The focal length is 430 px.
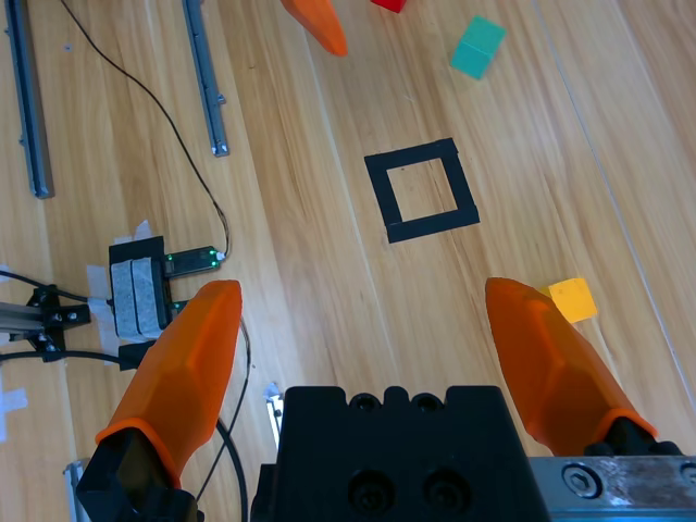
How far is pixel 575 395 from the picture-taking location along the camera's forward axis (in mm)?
100

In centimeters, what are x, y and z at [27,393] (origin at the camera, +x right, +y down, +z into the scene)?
(-30.8, 11.8, 40.6)

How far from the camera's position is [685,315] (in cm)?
44.8

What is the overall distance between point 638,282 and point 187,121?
1.709 feet

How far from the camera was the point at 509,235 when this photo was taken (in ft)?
1.50

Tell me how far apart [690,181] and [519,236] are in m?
0.21

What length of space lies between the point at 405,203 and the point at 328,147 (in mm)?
105

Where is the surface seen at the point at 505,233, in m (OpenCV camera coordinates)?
(0.169, -0.040, 0.458)

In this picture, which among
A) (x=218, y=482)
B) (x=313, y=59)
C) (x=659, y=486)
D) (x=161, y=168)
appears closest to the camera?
(x=659, y=486)

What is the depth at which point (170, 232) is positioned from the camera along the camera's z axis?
44.3 cm

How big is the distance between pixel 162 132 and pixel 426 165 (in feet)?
0.96

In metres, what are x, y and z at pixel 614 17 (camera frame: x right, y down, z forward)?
(0.328, -0.310, 0.518)

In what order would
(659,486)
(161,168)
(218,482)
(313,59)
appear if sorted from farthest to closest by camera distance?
1. (313,59)
2. (161,168)
3. (218,482)
4. (659,486)

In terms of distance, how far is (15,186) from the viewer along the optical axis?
44.4cm

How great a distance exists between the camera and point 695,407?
0.43 metres

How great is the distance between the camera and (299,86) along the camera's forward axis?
48.2 centimetres

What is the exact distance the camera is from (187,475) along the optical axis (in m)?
0.40

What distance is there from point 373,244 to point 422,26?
0.905 feet

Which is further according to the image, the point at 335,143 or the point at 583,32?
the point at 583,32

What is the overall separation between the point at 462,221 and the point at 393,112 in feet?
0.48

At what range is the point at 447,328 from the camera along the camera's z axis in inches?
17.16

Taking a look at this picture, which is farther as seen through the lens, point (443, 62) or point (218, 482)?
point (443, 62)

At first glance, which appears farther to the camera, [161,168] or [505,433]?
[161,168]
